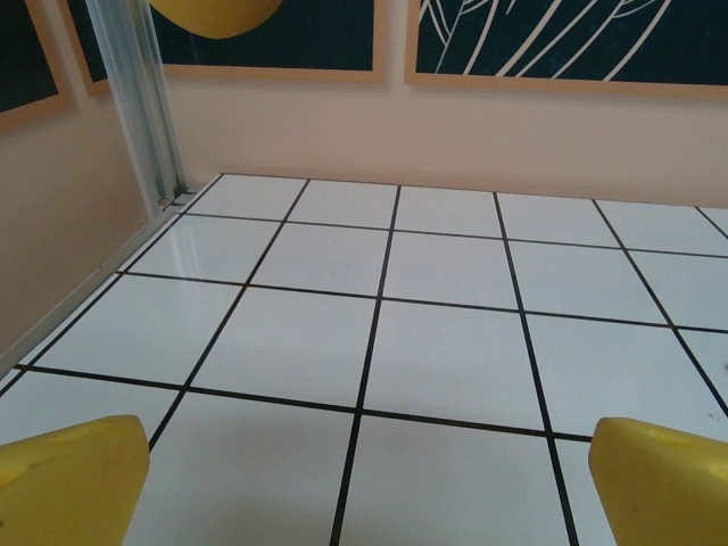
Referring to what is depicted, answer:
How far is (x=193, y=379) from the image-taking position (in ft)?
0.85

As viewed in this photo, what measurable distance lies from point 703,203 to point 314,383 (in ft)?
1.48

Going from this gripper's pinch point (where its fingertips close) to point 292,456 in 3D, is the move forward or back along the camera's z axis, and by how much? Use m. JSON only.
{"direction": "forward", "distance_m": 0.125}

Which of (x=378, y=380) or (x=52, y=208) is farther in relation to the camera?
(x=52, y=208)

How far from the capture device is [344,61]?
0.43 meters

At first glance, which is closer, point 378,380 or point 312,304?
point 378,380

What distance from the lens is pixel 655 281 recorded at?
0.34 meters

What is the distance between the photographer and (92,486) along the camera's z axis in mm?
77

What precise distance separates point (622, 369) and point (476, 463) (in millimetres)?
119

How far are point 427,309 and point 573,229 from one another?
0.19 metres

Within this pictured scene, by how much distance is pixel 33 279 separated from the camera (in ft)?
1.12

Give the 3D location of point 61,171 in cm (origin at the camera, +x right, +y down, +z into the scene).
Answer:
(-25.1, -8.7, 37.3)

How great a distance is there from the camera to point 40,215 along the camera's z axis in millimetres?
351

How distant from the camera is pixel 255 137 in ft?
1.59

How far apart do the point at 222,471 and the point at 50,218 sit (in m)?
0.28

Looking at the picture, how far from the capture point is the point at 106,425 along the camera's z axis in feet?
0.27

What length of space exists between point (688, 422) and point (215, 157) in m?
0.48

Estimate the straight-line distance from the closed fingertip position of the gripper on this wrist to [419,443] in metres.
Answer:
0.14

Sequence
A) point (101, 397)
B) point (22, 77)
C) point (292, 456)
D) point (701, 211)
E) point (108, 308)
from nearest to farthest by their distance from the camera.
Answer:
point (292, 456)
point (101, 397)
point (108, 308)
point (22, 77)
point (701, 211)

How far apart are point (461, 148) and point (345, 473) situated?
0.35m

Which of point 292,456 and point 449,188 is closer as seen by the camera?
point 292,456

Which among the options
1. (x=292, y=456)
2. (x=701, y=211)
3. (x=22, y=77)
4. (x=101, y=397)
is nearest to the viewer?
(x=292, y=456)

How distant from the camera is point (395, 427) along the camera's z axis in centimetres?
23.3

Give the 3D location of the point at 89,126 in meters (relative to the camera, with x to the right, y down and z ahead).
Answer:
(-0.247, -0.135, 0.403)

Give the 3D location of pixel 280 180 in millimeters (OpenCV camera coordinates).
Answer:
(-89, -104, 493)

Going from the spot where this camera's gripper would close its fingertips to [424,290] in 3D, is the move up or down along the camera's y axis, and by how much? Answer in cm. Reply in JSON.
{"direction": "up", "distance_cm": 2.3}

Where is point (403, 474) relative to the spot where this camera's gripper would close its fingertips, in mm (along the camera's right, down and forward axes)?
(18, 60, 118)
